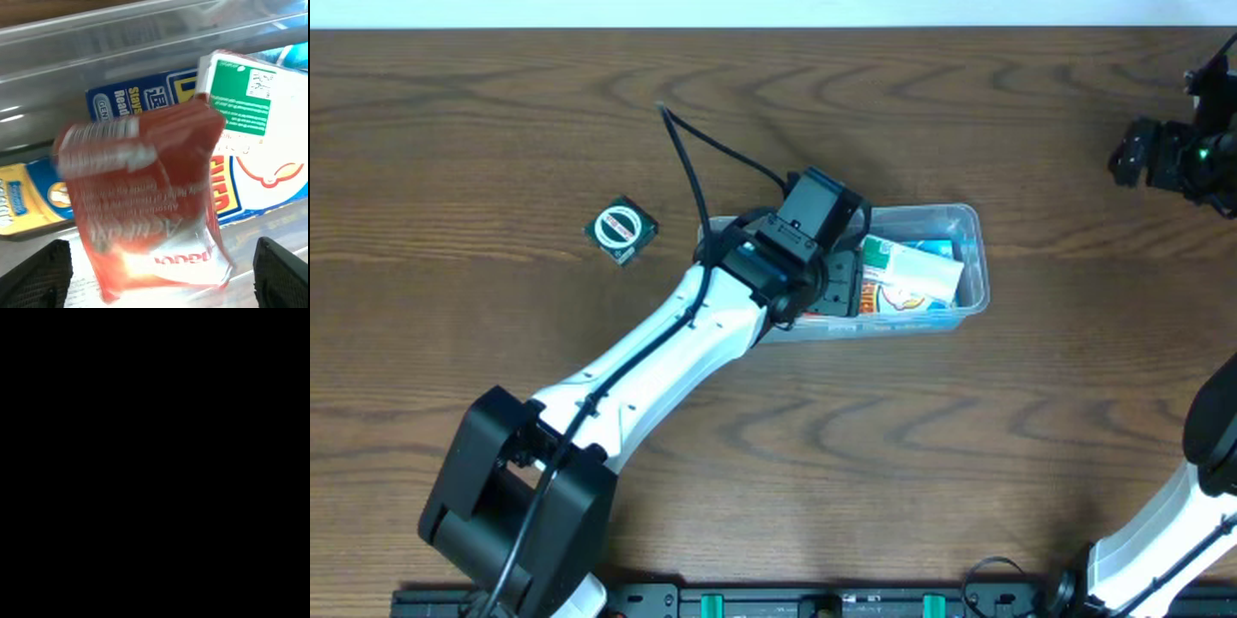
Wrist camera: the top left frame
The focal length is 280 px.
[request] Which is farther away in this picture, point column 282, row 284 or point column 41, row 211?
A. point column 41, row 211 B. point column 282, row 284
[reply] A.
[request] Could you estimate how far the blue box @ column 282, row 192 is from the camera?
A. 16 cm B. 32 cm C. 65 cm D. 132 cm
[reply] A.
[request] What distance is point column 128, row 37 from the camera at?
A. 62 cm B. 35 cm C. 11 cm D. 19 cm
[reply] D.
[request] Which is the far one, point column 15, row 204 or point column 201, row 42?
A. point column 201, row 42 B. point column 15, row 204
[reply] A.
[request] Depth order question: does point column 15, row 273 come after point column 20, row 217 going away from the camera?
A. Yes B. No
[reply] B.
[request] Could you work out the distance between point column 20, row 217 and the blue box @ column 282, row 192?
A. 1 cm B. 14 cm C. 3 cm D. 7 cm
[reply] B.
